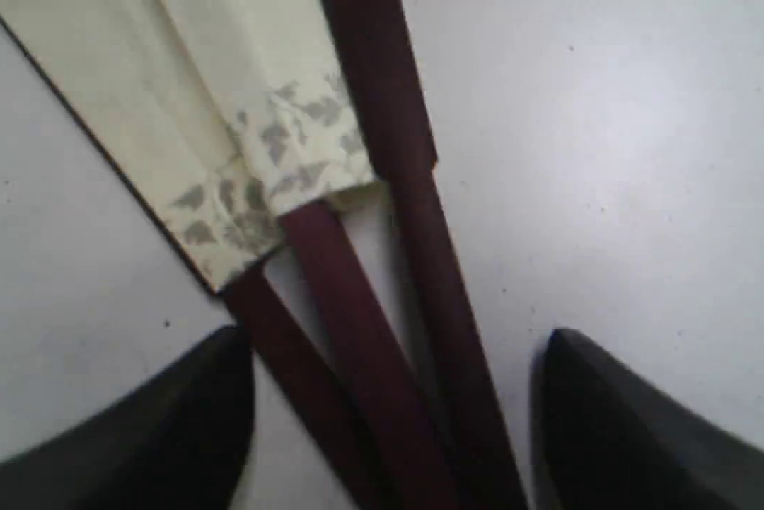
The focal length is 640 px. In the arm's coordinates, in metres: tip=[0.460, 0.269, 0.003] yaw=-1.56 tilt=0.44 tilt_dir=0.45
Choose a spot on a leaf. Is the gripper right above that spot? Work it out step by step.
Leaf: at (189, 200)
Where the gripper would land: (402, 372)
Gap right in the image ≈ -0.052 m
Gap up in the image ≈ 0.035 m
Image right, in the arm's axes = (cos(yaw), sin(yaw)) = (cos(-1.56), sin(-1.56)) = (0.011, -1.000)
Image up, in the arm's axes = (-sin(yaw), cos(yaw)) = (1.000, 0.011)
Move = gap right × image right + gap up × image up = -0.052 × (0.011, -1.000) + 0.035 × (1.000, 0.011) = (0.034, 0.052) m
Goal = tip + move = (0.460, 0.269) + (0.034, 0.052) = (0.494, 0.321) m
Length of the move = √(0.034² + 0.052²) = 0.062 m
Lined up (within 0.02 m)? 0.062 ≥ 0.02, so no
